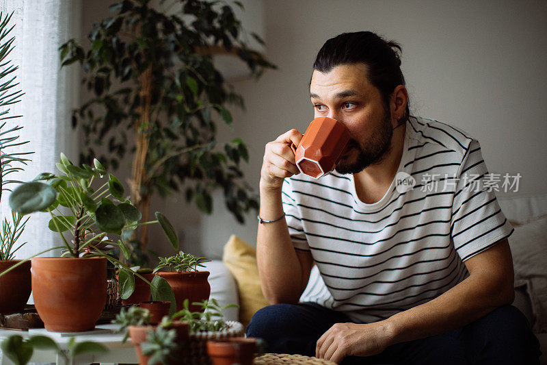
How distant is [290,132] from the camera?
3.19 feet

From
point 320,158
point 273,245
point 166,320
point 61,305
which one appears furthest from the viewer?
point 273,245

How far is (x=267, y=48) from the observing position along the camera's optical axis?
2.48 m

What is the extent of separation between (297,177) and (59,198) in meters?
0.65

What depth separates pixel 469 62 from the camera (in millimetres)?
2117

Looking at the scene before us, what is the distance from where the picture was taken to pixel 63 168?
0.71 m

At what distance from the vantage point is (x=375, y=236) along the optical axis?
3.81 feet

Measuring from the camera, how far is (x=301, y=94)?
94.4 inches

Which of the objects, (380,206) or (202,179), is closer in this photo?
(380,206)

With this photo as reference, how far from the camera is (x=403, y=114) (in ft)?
4.01

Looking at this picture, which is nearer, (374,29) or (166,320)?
(166,320)

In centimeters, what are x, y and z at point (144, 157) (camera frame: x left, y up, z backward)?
(54, 11, -196)

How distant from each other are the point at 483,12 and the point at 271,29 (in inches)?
40.5

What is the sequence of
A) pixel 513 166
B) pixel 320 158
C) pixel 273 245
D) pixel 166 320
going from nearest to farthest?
pixel 166 320 < pixel 320 158 < pixel 273 245 < pixel 513 166

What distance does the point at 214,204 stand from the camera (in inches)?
97.0

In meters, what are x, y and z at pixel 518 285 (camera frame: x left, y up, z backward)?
(-0.77, -0.32, -1.46)

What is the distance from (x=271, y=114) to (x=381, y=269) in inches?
57.1

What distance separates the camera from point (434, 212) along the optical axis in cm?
113

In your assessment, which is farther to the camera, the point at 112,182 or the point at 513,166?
the point at 513,166

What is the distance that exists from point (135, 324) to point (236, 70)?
1.90 m

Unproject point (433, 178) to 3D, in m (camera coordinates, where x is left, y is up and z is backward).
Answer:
(-0.40, 0.01, -1.15)

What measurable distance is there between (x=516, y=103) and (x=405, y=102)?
1.12 meters

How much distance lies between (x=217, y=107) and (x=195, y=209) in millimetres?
875
